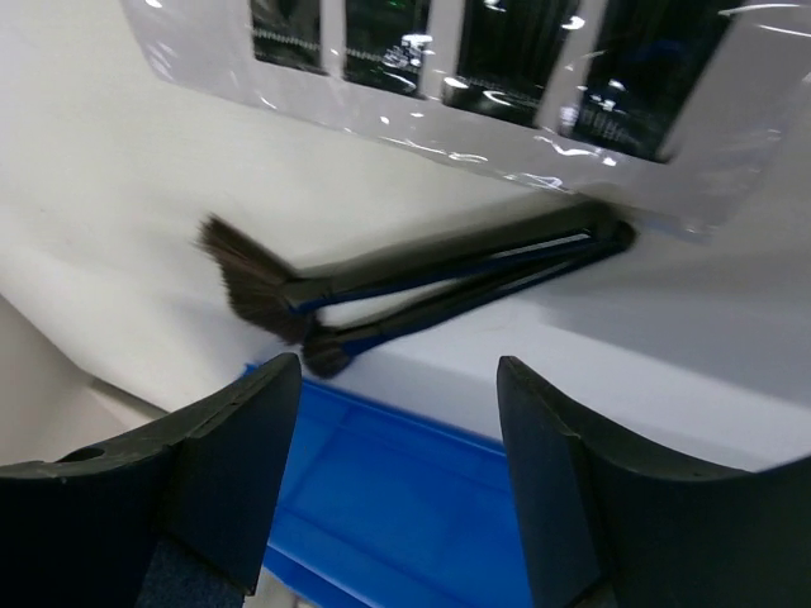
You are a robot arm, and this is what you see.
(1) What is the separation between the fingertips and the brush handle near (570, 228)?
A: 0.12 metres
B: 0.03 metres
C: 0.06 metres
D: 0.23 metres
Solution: C
